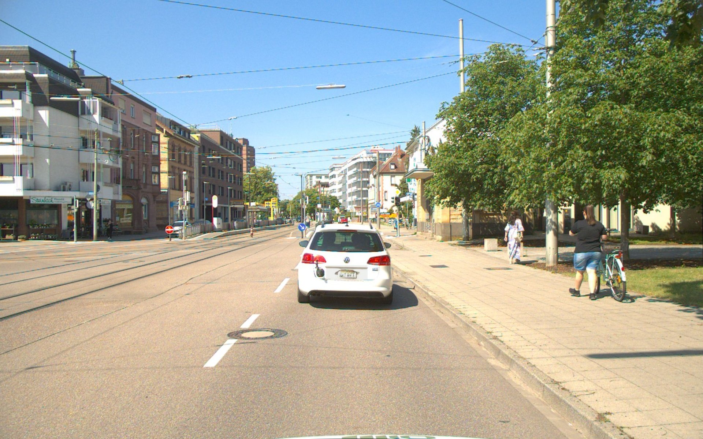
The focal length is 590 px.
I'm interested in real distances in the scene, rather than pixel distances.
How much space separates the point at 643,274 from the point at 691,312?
5.55 m

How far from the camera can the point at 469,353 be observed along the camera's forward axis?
692 centimetres

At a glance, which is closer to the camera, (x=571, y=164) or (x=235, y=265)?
(x=571, y=164)

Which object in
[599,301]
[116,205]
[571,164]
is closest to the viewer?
[599,301]

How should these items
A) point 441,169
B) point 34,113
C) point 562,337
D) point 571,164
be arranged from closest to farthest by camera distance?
point 562,337, point 571,164, point 441,169, point 34,113

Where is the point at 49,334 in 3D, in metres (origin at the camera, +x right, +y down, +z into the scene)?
(-4.37, 1.60, 8.40)

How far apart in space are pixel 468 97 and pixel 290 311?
21.1m

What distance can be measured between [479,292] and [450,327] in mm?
3143

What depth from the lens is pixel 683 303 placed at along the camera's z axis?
913 cm

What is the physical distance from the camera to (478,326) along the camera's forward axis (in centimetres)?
814

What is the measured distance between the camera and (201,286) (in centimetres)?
1430

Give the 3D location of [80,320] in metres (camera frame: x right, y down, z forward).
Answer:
(-4.43, 1.60, 9.45)

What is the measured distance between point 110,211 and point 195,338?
55690mm

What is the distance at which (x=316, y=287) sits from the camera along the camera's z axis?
383 inches

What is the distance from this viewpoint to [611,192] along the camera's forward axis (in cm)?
1881

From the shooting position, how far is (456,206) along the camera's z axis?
118 ft

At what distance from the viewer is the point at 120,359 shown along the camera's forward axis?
21.6 feet

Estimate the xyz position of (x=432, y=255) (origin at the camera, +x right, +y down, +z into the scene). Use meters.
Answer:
(3.06, 1.52, 23.96)

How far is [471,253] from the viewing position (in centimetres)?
2414

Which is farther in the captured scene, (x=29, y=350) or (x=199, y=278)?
(x=199, y=278)

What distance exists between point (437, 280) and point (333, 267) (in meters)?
5.32

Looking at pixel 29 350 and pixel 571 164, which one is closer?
pixel 29 350

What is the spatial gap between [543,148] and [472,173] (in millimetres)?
9013
